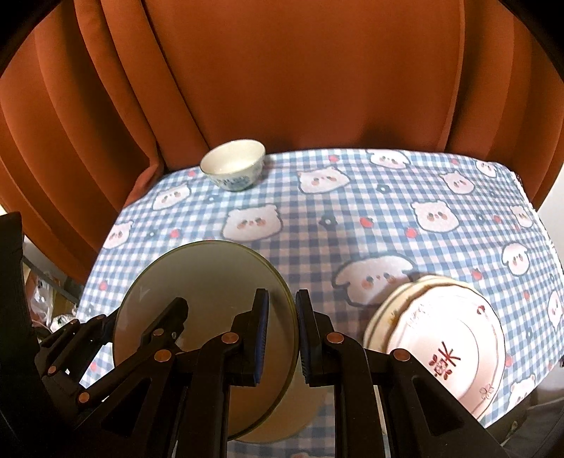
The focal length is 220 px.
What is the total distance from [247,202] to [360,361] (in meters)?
0.362

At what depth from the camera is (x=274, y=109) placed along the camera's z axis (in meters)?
0.386

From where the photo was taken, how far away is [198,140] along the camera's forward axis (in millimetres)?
436

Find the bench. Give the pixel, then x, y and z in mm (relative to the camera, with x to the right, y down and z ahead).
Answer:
(353, 226), at (115, -25, 329)

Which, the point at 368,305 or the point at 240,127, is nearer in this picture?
the point at 368,305

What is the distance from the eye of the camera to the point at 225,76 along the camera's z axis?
1.037 feet

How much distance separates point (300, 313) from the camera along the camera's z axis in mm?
96

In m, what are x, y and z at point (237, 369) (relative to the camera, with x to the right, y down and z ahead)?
(-0.014, 0.043, 0.064)

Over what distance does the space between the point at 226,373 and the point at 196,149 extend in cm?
50.6

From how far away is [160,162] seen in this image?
45.0cm

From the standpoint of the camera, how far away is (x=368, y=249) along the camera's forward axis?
30.1 cm

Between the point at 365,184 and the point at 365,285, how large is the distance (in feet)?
0.701

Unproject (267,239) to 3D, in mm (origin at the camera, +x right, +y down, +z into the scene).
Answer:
(-20, -4, 337)

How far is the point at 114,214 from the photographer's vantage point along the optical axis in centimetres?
52.0

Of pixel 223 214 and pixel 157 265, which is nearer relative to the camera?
pixel 157 265

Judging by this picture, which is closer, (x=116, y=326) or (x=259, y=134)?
(x=116, y=326)

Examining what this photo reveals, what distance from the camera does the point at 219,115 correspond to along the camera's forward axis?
392mm

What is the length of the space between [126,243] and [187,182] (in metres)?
0.200
